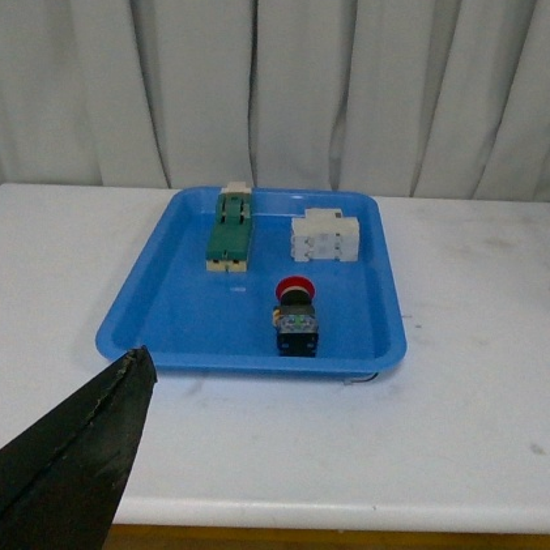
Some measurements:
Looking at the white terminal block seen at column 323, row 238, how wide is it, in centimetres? about 7.4 centimetres
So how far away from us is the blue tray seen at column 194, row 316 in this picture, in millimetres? about 506 millimetres
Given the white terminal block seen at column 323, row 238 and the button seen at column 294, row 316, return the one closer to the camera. the button
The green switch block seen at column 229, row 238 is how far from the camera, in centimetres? about 57.6 centimetres
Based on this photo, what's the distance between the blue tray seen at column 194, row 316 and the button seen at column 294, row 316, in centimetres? about 10.8 centimetres
